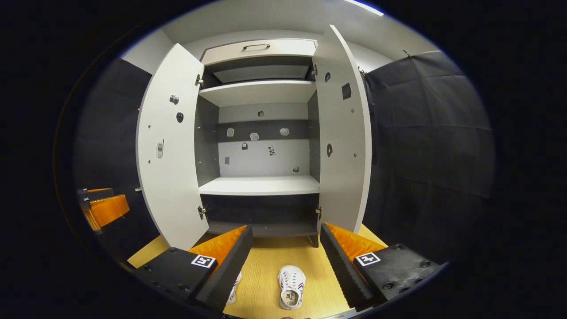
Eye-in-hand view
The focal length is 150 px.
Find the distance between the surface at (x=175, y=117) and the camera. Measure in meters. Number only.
0.317
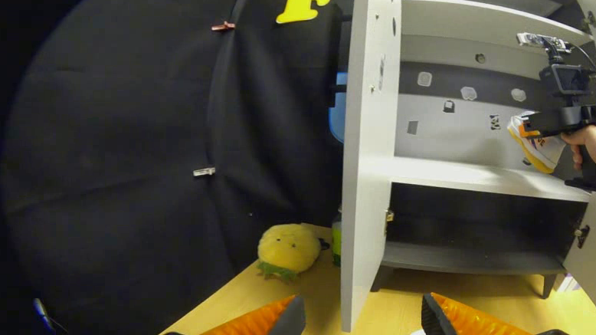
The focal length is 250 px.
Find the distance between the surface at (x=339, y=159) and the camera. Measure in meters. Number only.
0.836
